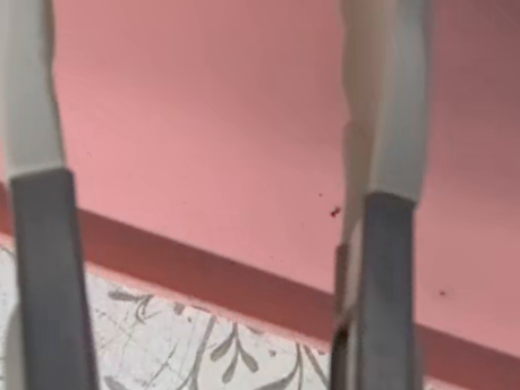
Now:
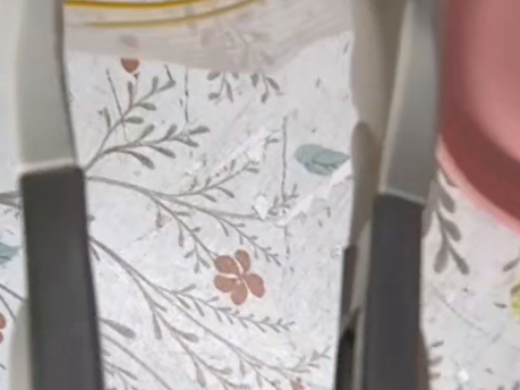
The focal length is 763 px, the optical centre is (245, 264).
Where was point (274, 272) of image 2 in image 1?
out of view
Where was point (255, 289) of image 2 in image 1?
out of view
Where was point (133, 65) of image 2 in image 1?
out of view
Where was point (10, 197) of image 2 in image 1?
out of view
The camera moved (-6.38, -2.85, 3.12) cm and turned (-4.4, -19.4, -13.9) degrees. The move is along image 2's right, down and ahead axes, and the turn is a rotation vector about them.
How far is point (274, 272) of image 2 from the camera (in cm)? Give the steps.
Match in image 1: out of view, so can't triangulate
Depth by eye ≈ 19.8 cm
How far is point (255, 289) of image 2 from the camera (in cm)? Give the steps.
Match in image 1: out of view, so can't triangulate
Depth by eye ≈ 20.1 cm
